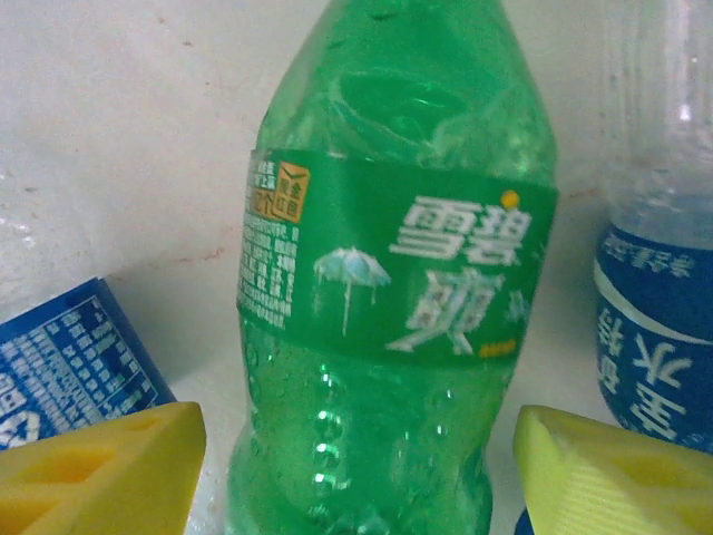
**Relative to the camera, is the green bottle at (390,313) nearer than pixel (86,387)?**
yes

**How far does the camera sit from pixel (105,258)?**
13.0 cm

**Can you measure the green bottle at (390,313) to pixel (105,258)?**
10.1 cm

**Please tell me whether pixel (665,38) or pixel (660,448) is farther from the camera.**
pixel (665,38)

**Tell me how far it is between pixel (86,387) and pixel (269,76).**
9.0 cm

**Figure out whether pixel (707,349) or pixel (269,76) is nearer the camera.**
pixel (707,349)

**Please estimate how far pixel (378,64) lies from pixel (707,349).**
7.6 cm

